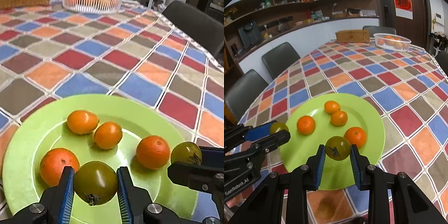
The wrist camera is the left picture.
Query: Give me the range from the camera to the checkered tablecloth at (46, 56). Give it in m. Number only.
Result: 0.375
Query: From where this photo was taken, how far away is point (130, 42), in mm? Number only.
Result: 492
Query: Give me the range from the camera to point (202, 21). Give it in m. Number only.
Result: 0.617
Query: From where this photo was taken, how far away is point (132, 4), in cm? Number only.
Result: 89.3
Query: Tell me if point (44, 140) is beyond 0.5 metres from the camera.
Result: No.
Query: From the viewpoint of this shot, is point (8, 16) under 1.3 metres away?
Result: Yes.
